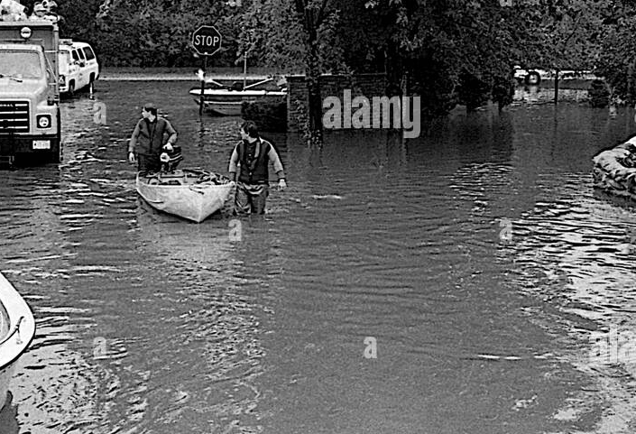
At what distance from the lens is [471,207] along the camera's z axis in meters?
20.4

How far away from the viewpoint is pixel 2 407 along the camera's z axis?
9.23 metres

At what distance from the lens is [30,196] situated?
21.2m

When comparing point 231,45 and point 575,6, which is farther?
point 231,45

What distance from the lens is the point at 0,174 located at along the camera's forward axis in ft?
77.6

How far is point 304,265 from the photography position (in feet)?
50.9

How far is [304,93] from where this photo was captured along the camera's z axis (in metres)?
31.4

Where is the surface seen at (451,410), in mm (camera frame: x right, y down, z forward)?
(1016, 1466, 9773)

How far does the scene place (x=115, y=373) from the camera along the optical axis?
10874 millimetres

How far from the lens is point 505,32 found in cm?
3118

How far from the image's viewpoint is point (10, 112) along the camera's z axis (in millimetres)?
23850

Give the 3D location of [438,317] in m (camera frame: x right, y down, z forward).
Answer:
(1.21, 1.00, 12.85)

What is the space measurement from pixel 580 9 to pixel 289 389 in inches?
950

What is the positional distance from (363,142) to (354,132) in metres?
1.76

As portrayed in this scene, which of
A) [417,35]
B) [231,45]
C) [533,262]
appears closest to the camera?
[533,262]

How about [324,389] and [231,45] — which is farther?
[231,45]

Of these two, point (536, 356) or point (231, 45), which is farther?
point (231, 45)

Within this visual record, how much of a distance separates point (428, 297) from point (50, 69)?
1376 centimetres

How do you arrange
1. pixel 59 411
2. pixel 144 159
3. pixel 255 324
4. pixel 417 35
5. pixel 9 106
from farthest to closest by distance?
pixel 417 35 → pixel 9 106 → pixel 144 159 → pixel 255 324 → pixel 59 411

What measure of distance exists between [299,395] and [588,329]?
138 inches

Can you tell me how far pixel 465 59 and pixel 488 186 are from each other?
310 inches

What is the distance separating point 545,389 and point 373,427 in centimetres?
173

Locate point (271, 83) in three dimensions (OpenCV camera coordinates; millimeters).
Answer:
(-1638, -4759, 45559)
